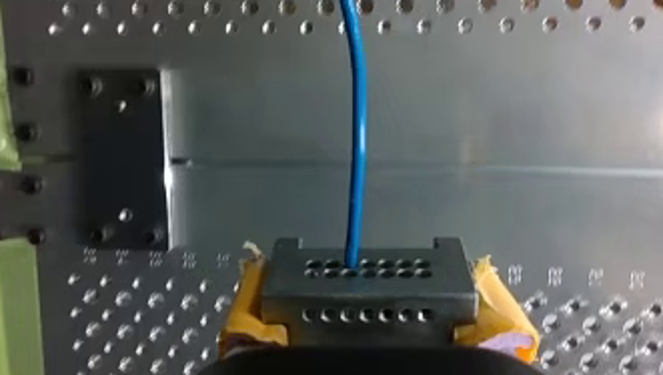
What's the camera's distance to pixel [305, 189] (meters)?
~0.326 meters
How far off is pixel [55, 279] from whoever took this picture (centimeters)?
~36.2 centimeters
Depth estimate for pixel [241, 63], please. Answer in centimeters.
~32.1 centimeters
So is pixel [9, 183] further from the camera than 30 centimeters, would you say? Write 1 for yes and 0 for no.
1
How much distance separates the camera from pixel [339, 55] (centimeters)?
~31.1 centimeters
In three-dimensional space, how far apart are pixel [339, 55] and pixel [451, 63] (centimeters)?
~5.7 centimeters
